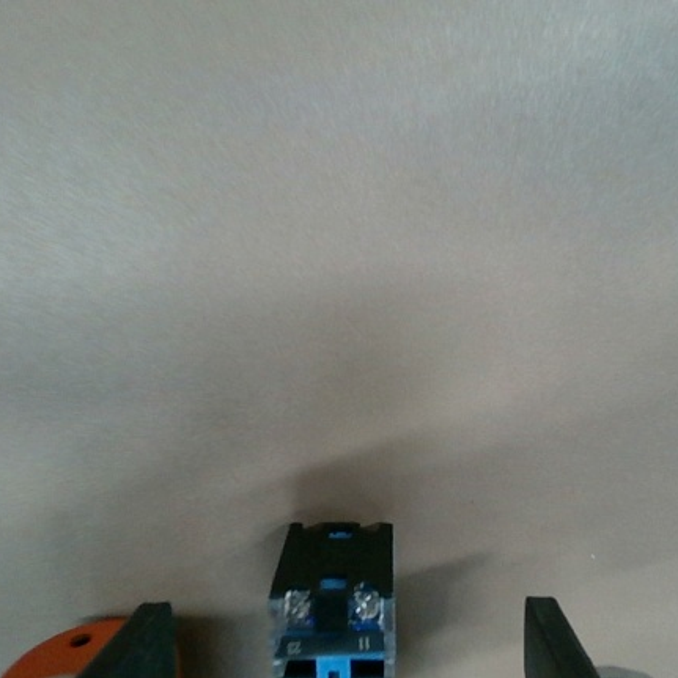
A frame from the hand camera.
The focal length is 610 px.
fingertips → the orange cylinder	0.081 m.
